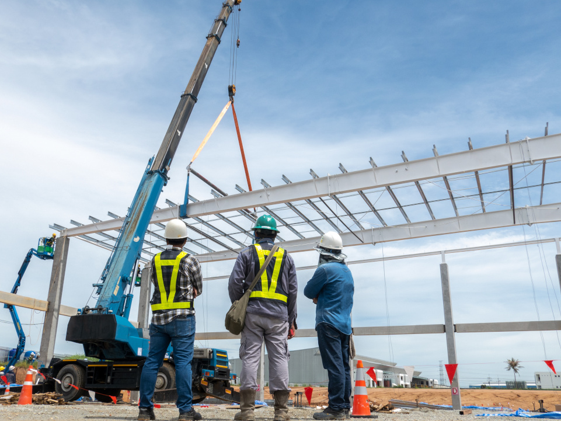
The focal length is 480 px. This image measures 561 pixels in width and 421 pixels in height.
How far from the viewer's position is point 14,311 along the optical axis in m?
22.0

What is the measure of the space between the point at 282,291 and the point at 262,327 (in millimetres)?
386

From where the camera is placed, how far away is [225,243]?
56.7ft

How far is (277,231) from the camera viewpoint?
500 centimetres

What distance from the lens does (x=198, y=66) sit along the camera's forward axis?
1370 cm

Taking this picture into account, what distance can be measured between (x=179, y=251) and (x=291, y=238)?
1228cm

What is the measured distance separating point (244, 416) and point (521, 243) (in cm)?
1144

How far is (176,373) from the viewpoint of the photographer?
4.38m

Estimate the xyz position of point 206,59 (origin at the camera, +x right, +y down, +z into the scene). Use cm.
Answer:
(-214, -440, 1395)

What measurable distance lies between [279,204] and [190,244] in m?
6.12

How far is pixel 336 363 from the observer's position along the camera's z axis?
15.7 feet

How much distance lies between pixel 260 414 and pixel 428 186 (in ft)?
28.3

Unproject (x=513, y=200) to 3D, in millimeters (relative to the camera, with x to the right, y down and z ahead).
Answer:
(6069, -256, 12543)

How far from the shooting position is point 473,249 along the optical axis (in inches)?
541

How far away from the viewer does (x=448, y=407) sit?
35.0 feet

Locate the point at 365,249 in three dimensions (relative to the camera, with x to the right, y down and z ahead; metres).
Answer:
(2.80, 1.27, 15.76)

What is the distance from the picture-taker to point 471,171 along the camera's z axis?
11375 millimetres

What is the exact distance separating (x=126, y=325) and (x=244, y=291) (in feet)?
18.8

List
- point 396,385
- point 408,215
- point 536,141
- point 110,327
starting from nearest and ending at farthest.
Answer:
1. point 110,327
2. point 536,141
3. point 408,215
4. point 396,385

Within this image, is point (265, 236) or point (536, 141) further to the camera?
point (536, 141)

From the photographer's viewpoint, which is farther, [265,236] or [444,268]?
[444,268]

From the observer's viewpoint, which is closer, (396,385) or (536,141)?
(536,141)

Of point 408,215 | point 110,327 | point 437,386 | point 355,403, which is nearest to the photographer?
point 355,403
